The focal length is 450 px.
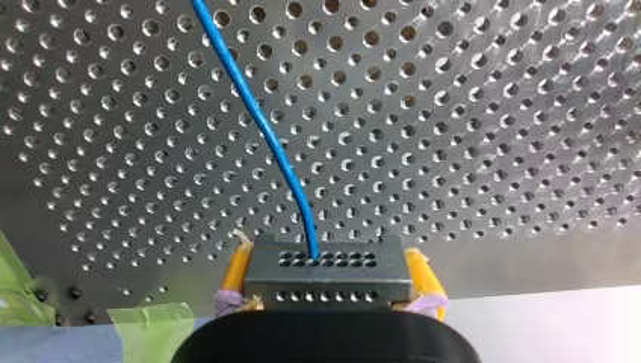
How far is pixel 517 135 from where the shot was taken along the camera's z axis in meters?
0.29

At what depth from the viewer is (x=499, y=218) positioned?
321 mm

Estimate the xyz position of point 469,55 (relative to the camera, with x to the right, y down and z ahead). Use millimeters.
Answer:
(82, -78, 256)

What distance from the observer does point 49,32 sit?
0.25 m

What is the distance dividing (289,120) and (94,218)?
16.1 centimetres

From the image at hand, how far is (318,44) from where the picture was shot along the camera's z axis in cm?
25.4

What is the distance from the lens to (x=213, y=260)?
34.6 centimetres

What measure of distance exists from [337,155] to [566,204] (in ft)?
0.53

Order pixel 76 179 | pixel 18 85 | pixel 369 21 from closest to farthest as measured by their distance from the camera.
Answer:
1. pixel 369 21
2. pixel 18 85
3. pixel 76 179

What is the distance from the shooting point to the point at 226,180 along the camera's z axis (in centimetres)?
30.5

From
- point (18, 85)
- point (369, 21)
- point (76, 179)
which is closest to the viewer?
point (369, 21)

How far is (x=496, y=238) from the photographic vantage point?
1.085ft

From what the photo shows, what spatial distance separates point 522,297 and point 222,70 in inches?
11.15

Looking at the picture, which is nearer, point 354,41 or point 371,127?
point 354,41

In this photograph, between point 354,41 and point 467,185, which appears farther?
point 467,185

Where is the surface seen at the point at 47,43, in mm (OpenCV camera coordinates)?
(-153, -84, 255)

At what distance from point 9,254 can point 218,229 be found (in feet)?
0.54

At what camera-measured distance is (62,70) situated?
0.27 metres

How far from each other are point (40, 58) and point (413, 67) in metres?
0.21

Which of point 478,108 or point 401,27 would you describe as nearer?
point 401,27

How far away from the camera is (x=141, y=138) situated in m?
0.29

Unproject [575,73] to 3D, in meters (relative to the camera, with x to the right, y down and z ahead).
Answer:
(0.144, -0.069, 0.261)

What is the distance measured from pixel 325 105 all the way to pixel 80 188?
0.18 m
